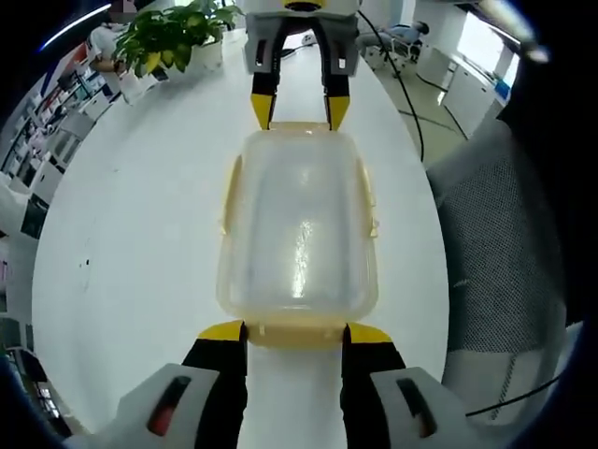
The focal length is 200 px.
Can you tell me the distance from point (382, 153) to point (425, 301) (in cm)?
22.6

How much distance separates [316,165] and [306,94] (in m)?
0.252

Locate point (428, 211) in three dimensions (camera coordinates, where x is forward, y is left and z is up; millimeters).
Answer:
(239, -190, 28)

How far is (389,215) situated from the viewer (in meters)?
0.236

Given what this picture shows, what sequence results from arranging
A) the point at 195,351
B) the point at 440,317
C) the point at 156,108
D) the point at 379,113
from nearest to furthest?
the point at 195,351, the point at 440,317, the point at 379,113, the point at 156,108

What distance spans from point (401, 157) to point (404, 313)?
0.778 feet

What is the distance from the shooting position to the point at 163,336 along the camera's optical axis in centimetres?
17.8

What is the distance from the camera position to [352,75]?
131 millimetres

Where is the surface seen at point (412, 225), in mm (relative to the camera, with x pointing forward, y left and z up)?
(230, -153, 7)

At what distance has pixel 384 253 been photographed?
0.217 m

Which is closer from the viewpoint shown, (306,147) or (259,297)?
(259,297)

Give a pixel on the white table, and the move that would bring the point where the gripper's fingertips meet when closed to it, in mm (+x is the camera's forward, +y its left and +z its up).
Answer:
(131, 253), offset (94, 244, 18)

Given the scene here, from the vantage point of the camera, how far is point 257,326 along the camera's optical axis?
103mm

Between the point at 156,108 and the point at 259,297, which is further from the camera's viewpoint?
the point at 156,108

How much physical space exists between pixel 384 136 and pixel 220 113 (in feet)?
1.031

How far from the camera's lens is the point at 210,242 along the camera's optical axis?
0.223 metres

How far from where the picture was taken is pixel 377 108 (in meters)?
0.330

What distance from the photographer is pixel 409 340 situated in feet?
0.577
